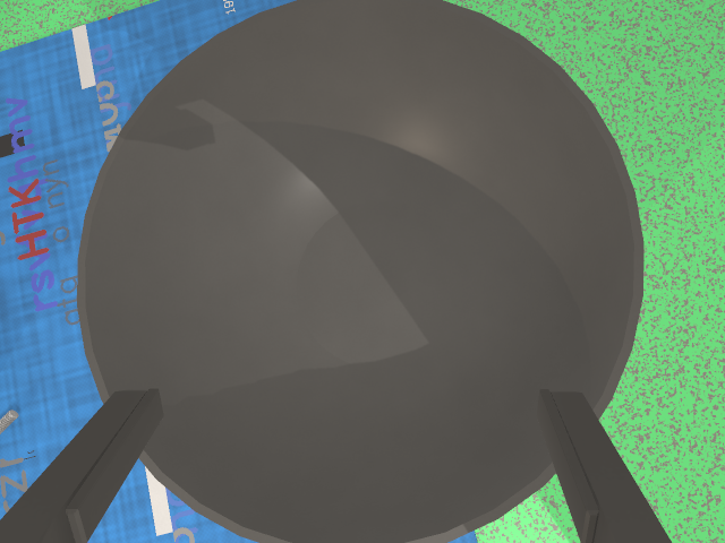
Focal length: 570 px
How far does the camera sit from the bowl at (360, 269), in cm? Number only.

27

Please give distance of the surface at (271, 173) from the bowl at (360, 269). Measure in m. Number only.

0.06

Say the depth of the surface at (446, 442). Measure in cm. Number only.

22

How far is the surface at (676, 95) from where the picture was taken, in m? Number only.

0.26

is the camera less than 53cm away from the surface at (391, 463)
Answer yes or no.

yes

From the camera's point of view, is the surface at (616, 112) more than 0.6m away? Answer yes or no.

no

